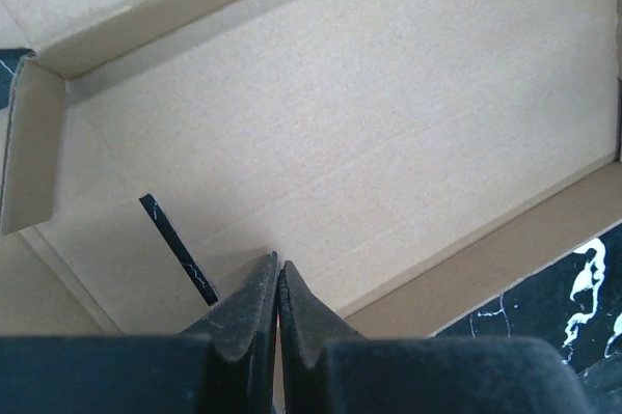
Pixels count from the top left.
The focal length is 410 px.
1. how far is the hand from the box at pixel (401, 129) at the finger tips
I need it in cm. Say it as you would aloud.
Seven centimetres
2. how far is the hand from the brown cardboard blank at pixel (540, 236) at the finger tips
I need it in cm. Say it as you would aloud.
Eleven centimetres
